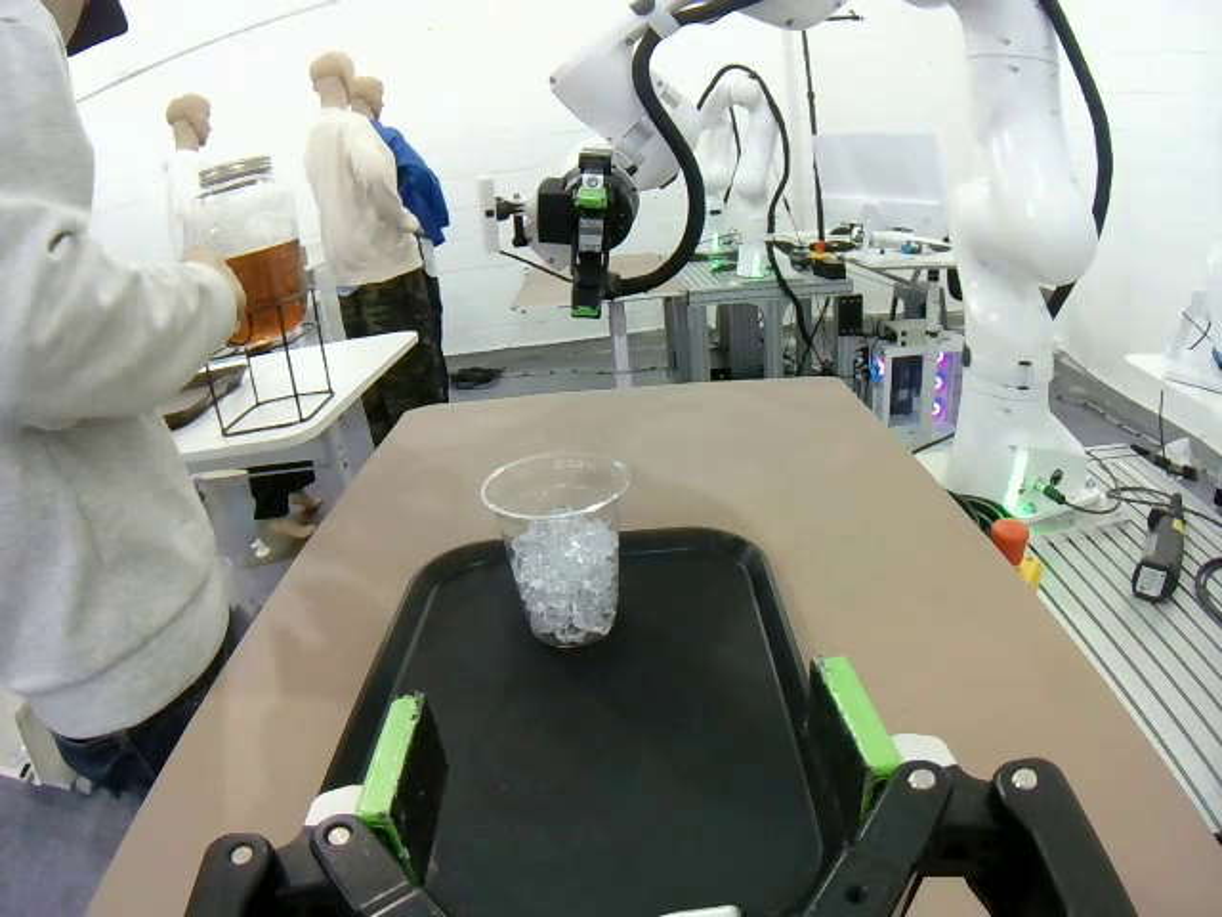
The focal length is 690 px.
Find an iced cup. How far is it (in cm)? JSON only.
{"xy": [558, 554], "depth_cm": 39.8}
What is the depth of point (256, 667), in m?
0.440
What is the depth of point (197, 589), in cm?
53.7
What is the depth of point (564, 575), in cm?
40.7
